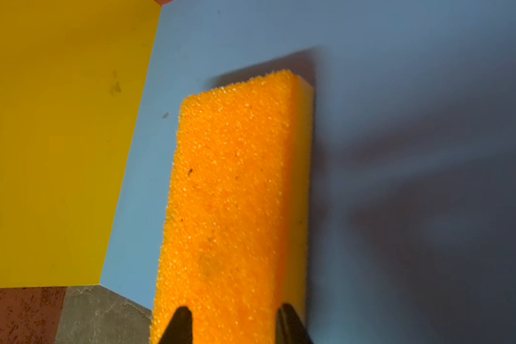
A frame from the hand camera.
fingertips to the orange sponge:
4.5 centimeters.
